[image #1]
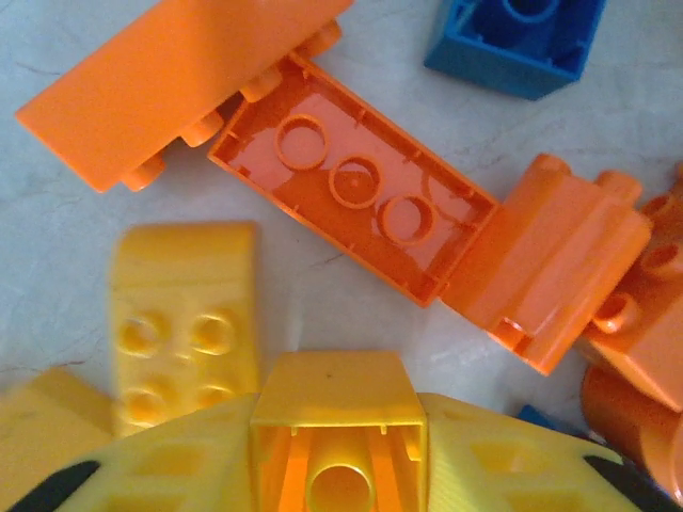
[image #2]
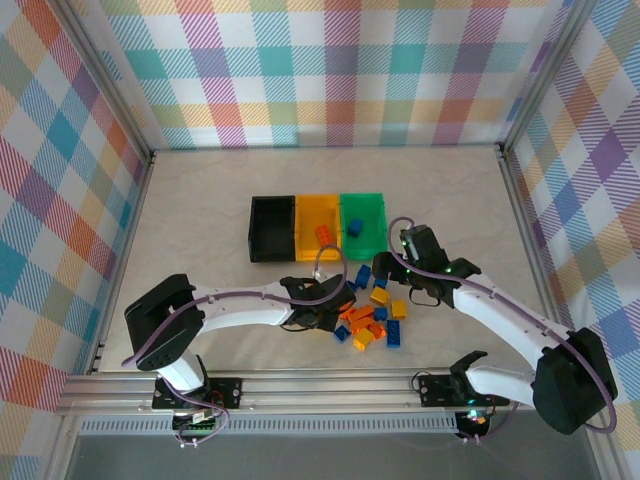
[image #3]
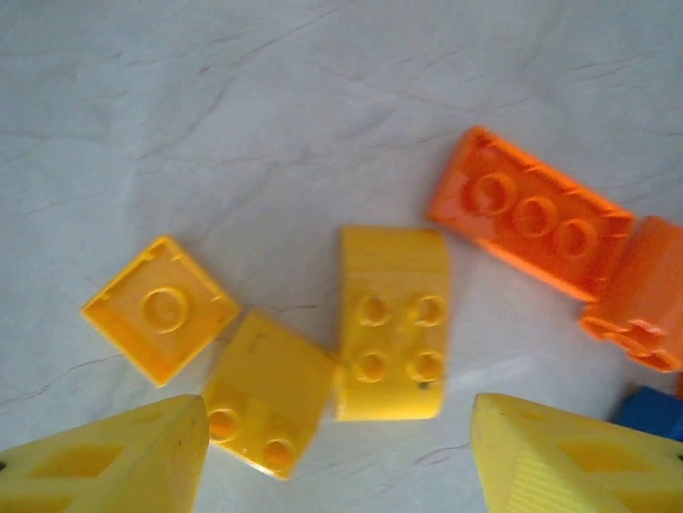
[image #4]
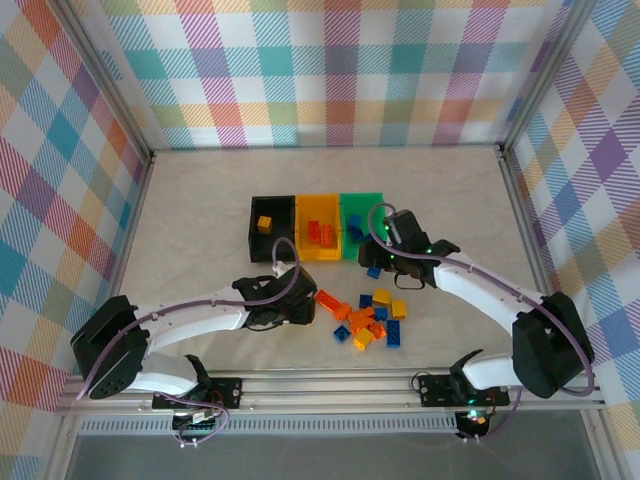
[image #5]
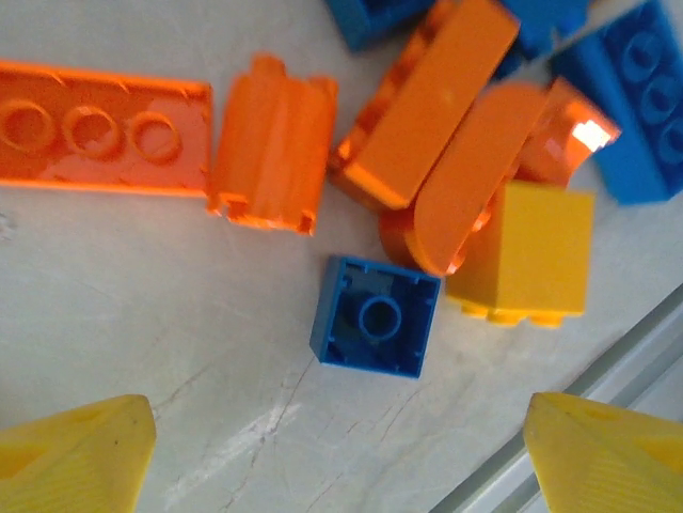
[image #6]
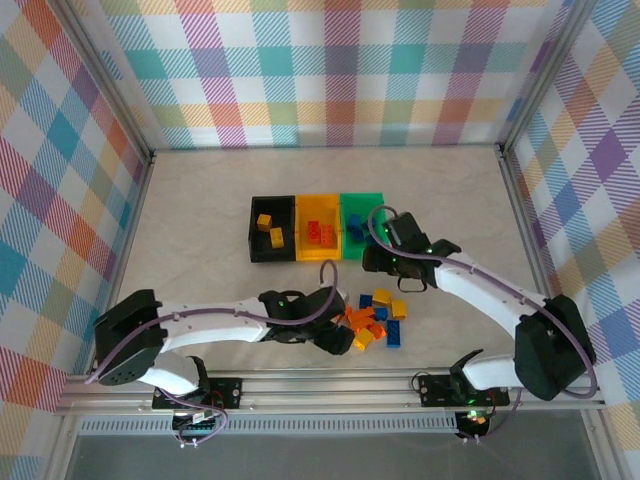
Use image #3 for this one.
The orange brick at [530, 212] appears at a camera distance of 13.4cm.
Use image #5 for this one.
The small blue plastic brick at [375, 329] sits 12.8cm from the camera.
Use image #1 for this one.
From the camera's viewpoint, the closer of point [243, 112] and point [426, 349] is point [243, 112].
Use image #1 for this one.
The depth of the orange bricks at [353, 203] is 10.2cm.
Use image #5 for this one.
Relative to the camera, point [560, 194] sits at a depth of 12.6cm.
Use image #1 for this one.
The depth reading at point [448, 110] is 11.1cm.
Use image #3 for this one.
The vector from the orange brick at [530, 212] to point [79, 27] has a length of 15.0cm.
